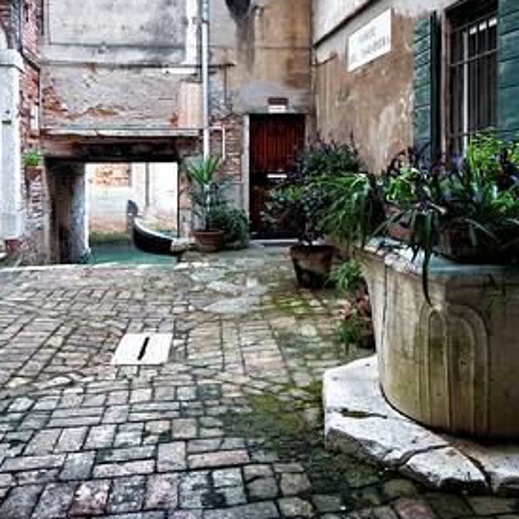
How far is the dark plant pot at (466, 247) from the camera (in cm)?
266.4
